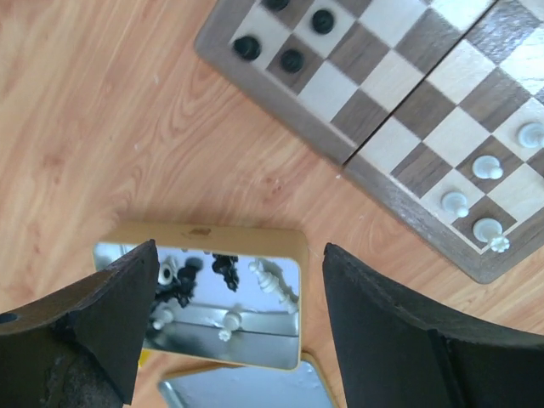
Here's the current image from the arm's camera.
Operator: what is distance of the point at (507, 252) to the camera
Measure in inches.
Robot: 11.0 in
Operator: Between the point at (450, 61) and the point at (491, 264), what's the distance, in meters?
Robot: 0.151 m
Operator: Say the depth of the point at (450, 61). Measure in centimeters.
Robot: 24.5 cm
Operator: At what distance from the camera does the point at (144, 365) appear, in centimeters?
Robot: 42.3 cm
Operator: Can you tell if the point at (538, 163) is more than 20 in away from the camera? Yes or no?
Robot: no
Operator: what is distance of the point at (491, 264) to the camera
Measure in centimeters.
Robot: 28.5 cm
